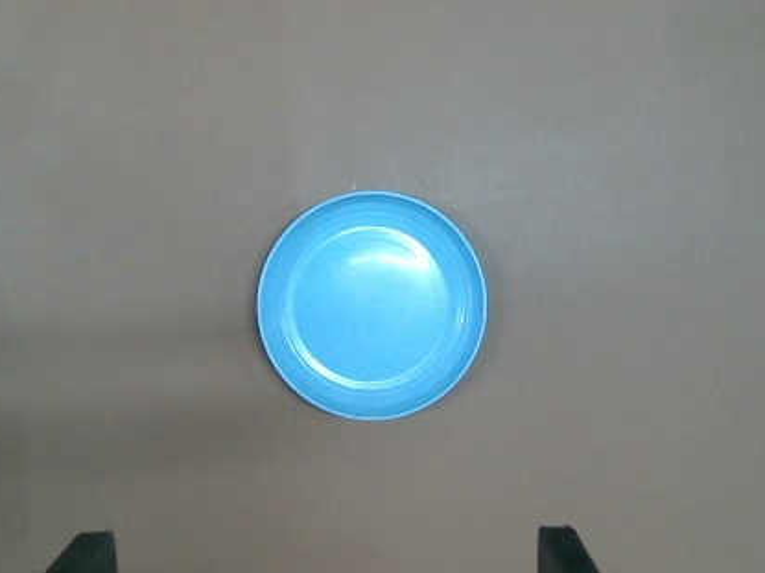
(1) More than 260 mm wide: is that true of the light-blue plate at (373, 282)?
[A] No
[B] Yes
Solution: [A] No
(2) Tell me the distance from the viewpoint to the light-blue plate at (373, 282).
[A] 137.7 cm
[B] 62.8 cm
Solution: [B] 62.8 cm
